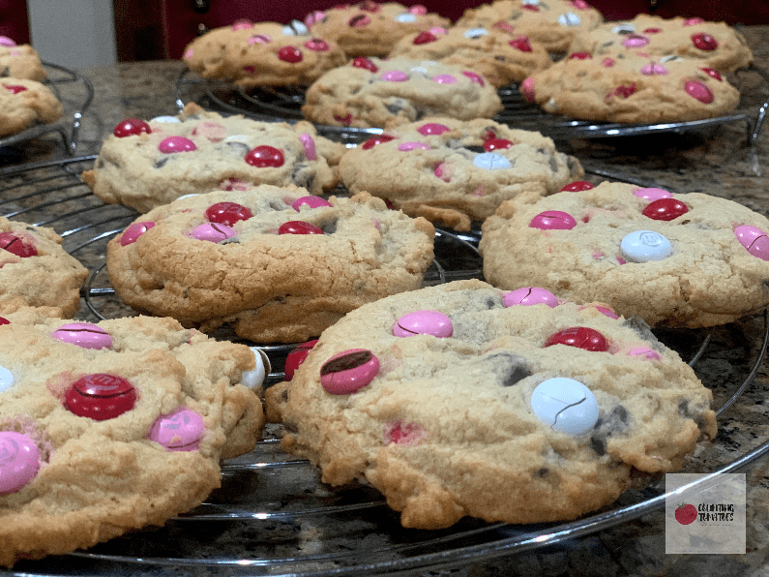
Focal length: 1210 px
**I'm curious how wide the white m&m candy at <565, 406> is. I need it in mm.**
13 mm

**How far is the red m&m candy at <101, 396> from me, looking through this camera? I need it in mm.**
229 mm

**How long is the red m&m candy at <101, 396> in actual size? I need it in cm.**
1.4 cm

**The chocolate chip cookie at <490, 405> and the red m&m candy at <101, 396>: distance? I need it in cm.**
7.4 cm

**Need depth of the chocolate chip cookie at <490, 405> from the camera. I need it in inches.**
9.0 in

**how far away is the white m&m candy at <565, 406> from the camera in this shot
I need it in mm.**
227 mm

